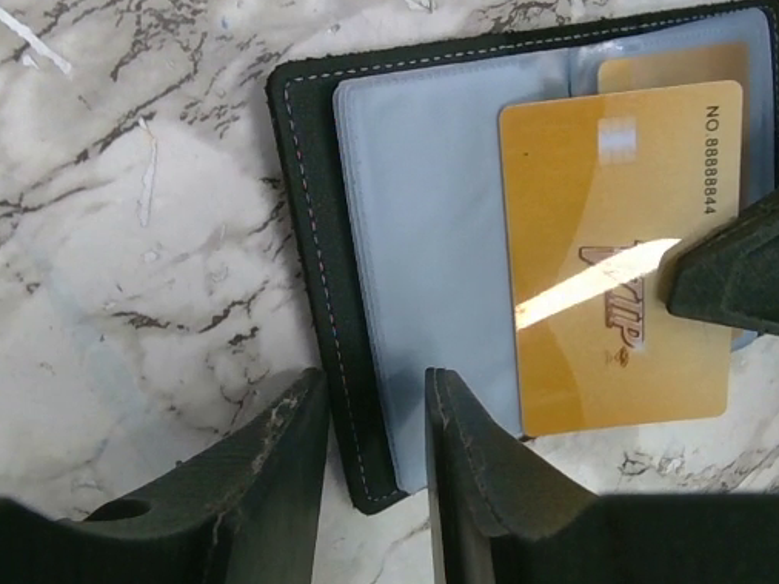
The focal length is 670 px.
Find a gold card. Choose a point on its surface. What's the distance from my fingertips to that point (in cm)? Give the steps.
Where the fingertips would meet: pixel (378, 384), depth ≈ 14.9 cm
Gold card: pixel (619, 167), depth ≈ 15.7 cm
Ahead = object depth - fingertip depth = 15.7 - 14.9 = 0.8 cm
Right of the fingertips ≈ 5.6 cm
Down from the fingertips ≈ -5.0 cm
Straight-line distance = √(ahead² + right² + down²) = √(0.8² + 5.6² + (-5.0)²) = 7.5 cm
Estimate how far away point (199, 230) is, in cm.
13.4
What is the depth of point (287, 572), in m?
0.10
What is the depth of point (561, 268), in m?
0.16
